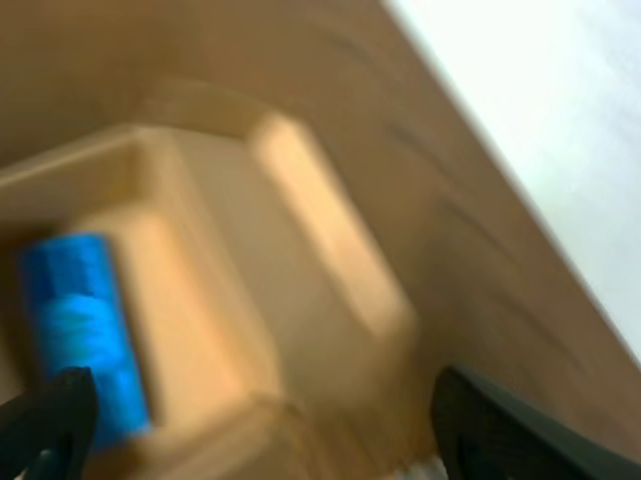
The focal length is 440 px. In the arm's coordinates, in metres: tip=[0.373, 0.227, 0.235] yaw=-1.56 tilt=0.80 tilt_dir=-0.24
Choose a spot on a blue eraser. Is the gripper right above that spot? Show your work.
Blue eraser: pixel (72, 295)
Where the gripper would land: (178, 393)
Gap right in the image ≈ -0.079 m
Gap up in the image ≈ 0.063 m
Image right, in the arm's axes = (cos(yaw), sin(yaw)) = (cos(-1.56), sin(-1.56)) = (0.011, -1.000)
Image up, in the arm's axes = (-sin(yaw), cos(yaw)) = (1.000, 0.011)
Move = gap right * image right + gap up * image up = -0.079 * (0.011, -1.000) + 0.063 * (1.000, 0.011) = (0.062, 0.080) m
Goal = tip + move = (0.373, 0.227) + (0.062, 0.080) = (0.435, 0.307) m
Distance to move = sqrt(0.062^2 + 0.080^2) = 0.101 m
Lined up (within 0.02 m)? 0.101 >= 0.02, so no
